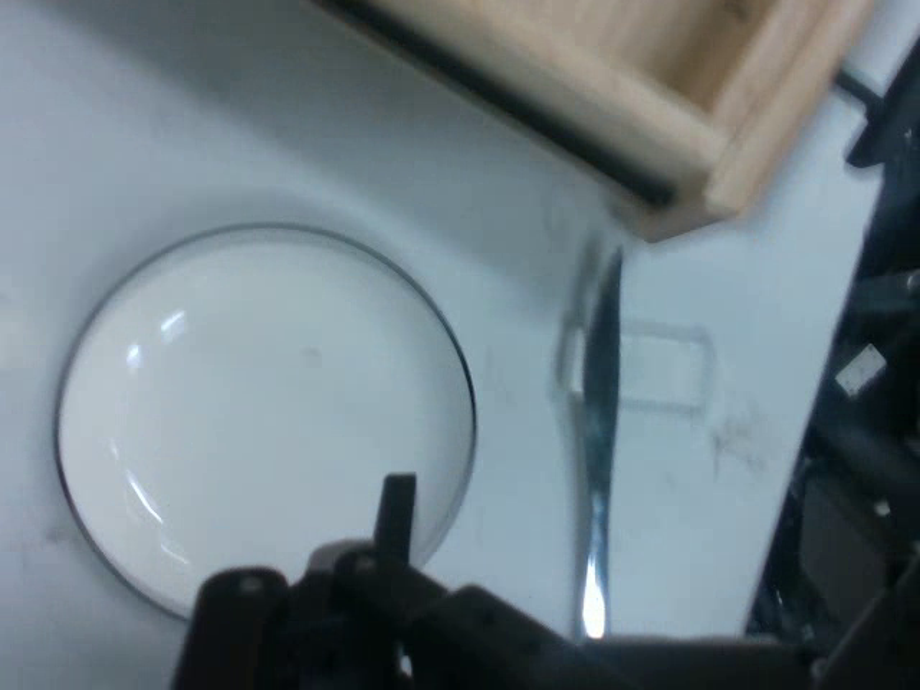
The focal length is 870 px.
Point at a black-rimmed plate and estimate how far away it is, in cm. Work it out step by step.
Location: (216, 417)
Edge pixels: (56, 459), (465, 359)
Apparent size = sqrt((465 - 56)**2 + (459 - 359)**2) = 421 px
Real size ~ 18.4 cm
Depth = focal length * real size / apparent size = 870 * 18.4 / 421 = 38.0 cm
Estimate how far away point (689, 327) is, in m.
0.419
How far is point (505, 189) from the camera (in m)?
0.411
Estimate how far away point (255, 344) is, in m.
0.398
